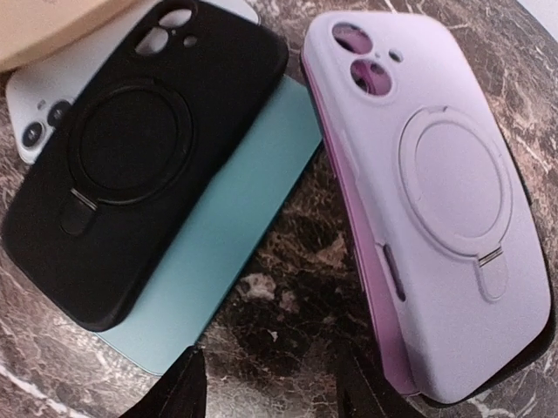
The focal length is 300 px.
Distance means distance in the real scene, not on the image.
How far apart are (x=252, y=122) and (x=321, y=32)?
4.9cm

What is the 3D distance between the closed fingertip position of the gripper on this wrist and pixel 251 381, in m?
0.04

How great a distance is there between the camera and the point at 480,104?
0.326ft

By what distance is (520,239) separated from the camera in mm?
89

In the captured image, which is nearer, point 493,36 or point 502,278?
point 502,278

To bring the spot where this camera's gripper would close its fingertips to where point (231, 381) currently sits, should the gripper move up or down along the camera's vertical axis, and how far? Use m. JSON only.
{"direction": "down", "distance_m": 0.024}

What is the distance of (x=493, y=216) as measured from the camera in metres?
0.09

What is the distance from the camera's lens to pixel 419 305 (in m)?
0.08

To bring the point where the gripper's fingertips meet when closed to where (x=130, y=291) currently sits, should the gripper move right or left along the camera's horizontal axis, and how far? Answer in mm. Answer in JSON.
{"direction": "left", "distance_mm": 53}

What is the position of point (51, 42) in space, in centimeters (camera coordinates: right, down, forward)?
(-10.7, -8.2, 10.3)

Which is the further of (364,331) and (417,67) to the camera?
(364,331)

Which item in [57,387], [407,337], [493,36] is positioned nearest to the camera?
[407,337]

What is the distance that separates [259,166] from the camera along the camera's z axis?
0.405ft

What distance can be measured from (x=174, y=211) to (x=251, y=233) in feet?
0.10

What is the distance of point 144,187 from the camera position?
106mm

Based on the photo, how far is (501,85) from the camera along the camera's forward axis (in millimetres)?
159

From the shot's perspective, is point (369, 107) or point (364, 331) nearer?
point (369, 107)

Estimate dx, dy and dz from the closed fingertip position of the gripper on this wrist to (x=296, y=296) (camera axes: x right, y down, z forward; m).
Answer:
(0.011, -0.015, 0.031)

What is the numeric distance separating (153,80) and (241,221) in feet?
0.23

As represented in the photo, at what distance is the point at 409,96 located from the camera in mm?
94

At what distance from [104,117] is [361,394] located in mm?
137

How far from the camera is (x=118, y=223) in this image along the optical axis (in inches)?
4.03

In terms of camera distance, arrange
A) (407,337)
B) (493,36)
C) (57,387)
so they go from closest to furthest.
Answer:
(407,337) < (57,387) < (493,36)

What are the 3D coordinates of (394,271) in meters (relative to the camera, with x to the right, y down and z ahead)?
(0.038, 0.019, 0.085)

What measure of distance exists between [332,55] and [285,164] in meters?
0.05

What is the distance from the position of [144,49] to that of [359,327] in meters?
0.16

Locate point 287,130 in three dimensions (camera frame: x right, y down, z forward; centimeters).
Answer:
(0.7, -3.5, 12.8)
